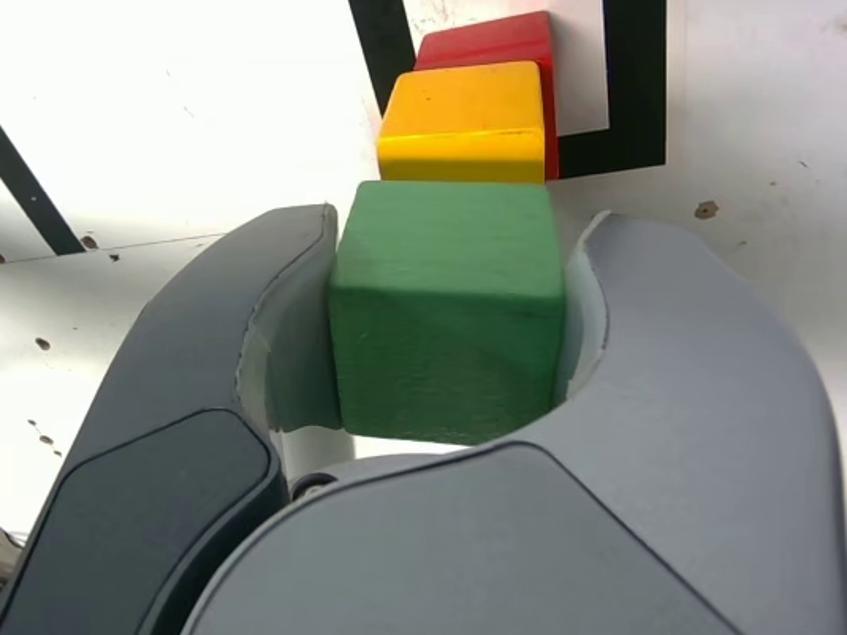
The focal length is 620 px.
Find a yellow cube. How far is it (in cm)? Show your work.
Location: (432, 140)
Opposite edges: (383, 121), (542, 121)
Size in the image = 542 - 383 = 159 px
Real size ≈ 3.7 cm
Depth = focal length × real size / size in the image = 620 × 3.7 / 159 = 14.4 cm
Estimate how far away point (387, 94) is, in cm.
22.8
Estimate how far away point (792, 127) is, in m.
0.205
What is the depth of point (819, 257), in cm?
23.2
